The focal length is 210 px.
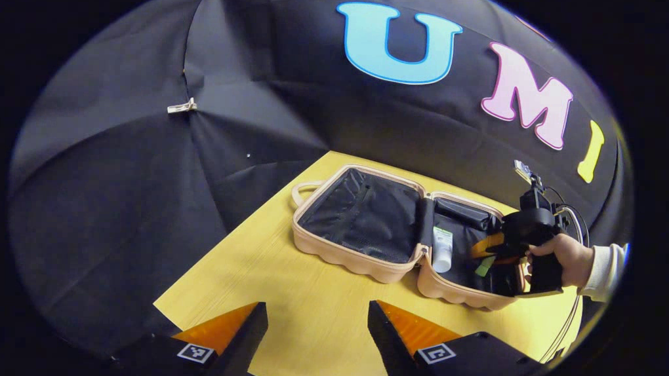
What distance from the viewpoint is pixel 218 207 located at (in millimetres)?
653

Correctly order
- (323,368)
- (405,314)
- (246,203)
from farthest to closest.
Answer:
(246,203) → (323,368) → (405,314)

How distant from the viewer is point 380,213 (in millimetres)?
419

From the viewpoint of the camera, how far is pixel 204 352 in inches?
1.95

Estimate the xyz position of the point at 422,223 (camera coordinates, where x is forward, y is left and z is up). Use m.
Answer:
(0.382, -0.174, -0.074)

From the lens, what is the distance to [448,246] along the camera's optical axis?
1.220ft

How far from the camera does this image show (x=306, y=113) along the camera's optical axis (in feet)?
2.18

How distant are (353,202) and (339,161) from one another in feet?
1.05

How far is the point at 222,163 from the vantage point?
0.62m

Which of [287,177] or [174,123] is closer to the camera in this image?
[174,123]

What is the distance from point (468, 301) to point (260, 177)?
2.433 ft

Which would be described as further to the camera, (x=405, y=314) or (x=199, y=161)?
(x=199, y=161)

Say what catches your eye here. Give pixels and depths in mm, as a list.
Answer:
- pale pink suitcase (352,262): 319 mm
- white tube (442,249): 358 mm
- greenish tube (485,266): 312 mm
- clip (182,107): 459 mm
- yellow table (293,298): 279 mm

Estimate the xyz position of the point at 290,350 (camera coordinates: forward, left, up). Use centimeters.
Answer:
(20.1, 5.5, -25.0)

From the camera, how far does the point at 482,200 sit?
62.1 cm

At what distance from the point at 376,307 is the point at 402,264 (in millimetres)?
191

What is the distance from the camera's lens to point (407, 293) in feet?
1.00

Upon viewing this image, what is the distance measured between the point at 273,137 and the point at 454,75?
60.7 centimetres
